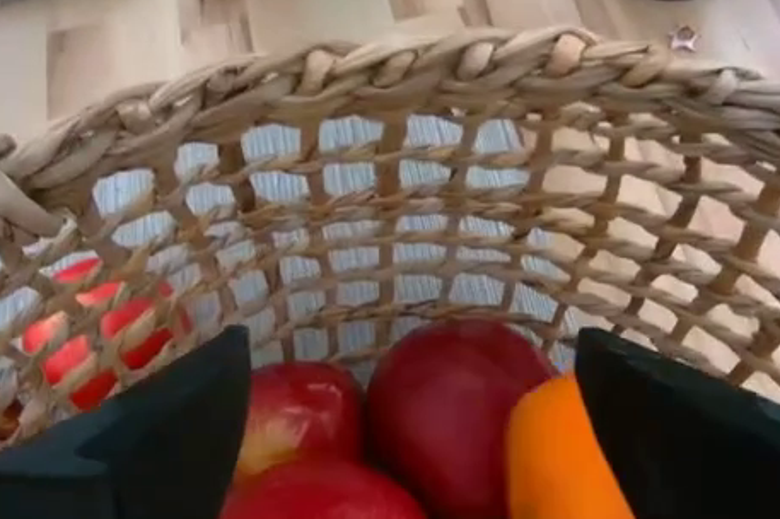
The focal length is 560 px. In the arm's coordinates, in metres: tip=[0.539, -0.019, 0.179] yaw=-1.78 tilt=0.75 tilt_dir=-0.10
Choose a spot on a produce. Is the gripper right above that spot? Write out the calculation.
Produce: pixel (454, 374)
Where the gripper would land: (427, 404)
Offset right in the picture ≈ 0.010 m
Offset up in the picture ≈ 0.010 m
Picture right, in the arm's axes = (cos(yaw), sin(yaw)) = (cos(-1.78), sin(-1.78)) = (-0.208, -0.978)
Picture up, in the arm's axes = (-sin(yaw), cos(yaw)) = (0.978, -0.208)
Move = offset right * picture right + offset up * picture up = 0.010 * (-0.208, -0.978) + 0.010 * (0.978, -0.208) = (0.008, -0.012) m
New position = tip + move = (0.539, -0.019) + (0.008, -0.012) = (0.547, -0.031) m
Distance to move = sqrt(0.008^2 + (-0.012)^2) = 0.014 m
Lined up (within 0.02 m)? 0.014 < 0.02, so yes
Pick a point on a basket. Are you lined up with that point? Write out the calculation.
Basket: pixel (432, 243)
Where the gripper would land: (427, 404)
Offset right in the picture ≈ 0.004 m
Offset up in the picture ≈ 0.063 m
Picture right, in the arm's axes = (cos(yaw), sin(yaw)) = (cos(-1.78), sin(-1.78)) = (-0.208, -0.978)
Picture up, in the arm's axes = (-sin(yaw), cos(yaw)) = (0.978, -0.208)
Move = offset right * picture right + offset up * picture up = 0.004 * (-0.208, -0.978) + 0.063 * (0.978, -0.208) = (0.061, -0.017) m
New position = tip + move = (0.539, -0.019) + (0.061, -0.017) = (0.600, -0.036) m
Distance to move = sqrt(0.061^2 + (-0.017)^2) = 0.063 m
Lined up (within 0.02 m)? 0.063 >= 0.02, so no
